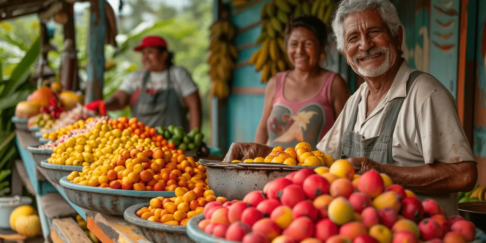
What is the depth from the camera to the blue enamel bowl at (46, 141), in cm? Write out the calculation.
Edge pixels: (38, 138), (51, 140)
Real size across the view ≈ 10.0 cm
Size in pixels = √((51 - 38)² + (140 - 138)²) = 13 px
Focal length ≈ 450 px
Distance from the camera = focal length × real size / size in pixels = 450 × 10.0 / 13 = 346.2 cm
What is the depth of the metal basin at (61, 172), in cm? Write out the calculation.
Edge pixels: (40, 163), (82, 170)
Real size across the view ≈ 23.6 cm
Size in pixels = √((82 - 40)² + (170 - 163)²) = 43 px
Distance from the camera = focal length × real size / size in pixels = 450 × 23.6 / 43 = 247.0 cm
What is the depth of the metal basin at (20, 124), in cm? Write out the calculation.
Edge pixels: (11, 120), (27, 124)
Real size across the view ≈ 20.0 cm
Size in pixels = √((27 - 11)² + (124 - 120)²) = 16 px
Distance from the camera = focal length × real size / size in pixels = 450 × 20.0 / 16 = 562.5 cm
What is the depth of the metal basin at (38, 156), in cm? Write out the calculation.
Edge pixels: (27, 150), (52, 150)
Real size across the view ≈ 17.3 cm
Size in pixels = 52 - 27 = 25 px
Distance from the camera = focal length × real size / size in pixels = 450 × 17.3 / 25 = 311.4 cm
